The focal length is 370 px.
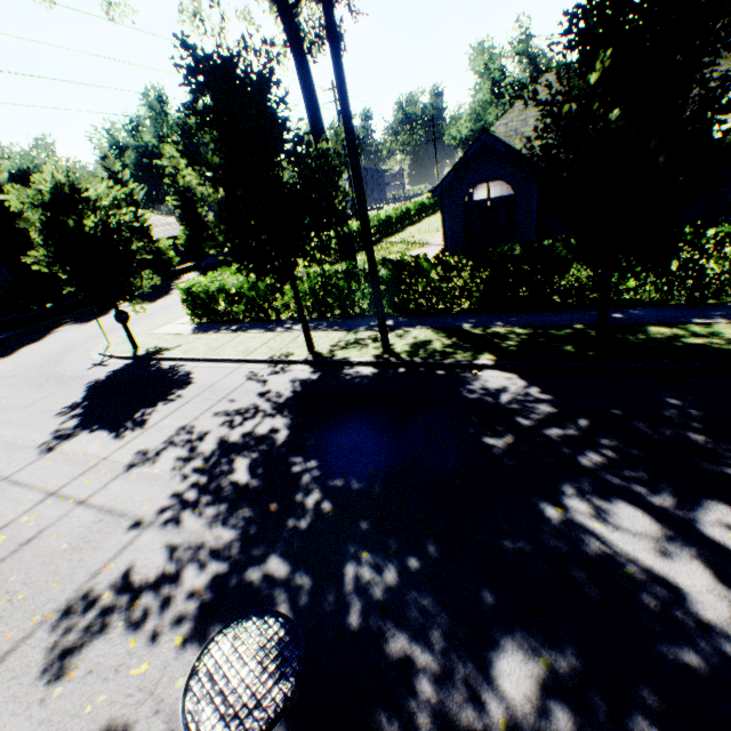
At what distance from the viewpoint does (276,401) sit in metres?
8.33

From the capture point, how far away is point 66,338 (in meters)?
18.4

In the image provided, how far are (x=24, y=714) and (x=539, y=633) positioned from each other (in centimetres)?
493

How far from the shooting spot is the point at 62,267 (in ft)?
40.2

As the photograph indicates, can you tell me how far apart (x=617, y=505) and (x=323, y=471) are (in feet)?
13.0

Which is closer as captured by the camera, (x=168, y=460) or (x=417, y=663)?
(x=417, y=663)

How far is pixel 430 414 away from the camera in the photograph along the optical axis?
6.79m

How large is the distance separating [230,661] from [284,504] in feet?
6.53

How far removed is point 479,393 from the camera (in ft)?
23.4

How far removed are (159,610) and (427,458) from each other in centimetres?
391

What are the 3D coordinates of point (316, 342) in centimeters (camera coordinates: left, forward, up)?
(147, 1108, 71)

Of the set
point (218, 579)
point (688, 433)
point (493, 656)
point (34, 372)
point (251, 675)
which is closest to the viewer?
point (493, 656)

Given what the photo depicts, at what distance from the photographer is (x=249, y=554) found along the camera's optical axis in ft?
15.3

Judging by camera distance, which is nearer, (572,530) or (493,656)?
(493,656)

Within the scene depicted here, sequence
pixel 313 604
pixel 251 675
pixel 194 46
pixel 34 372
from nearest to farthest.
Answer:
pixel 251 675, pixel 313 604, pixel 194 46, pixel 34 372

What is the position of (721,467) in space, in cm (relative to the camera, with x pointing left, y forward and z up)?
(-446, 458, -128)

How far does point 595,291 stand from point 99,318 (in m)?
25.4

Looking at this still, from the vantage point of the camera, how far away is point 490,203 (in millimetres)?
17797

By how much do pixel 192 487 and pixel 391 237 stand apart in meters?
29.5

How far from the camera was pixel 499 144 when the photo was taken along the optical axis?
15.8 metres

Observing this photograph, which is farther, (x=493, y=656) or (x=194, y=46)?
(x=194, y=46)

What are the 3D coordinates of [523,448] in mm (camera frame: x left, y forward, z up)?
(-2392, 5527, -1252)

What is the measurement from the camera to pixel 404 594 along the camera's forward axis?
386cm
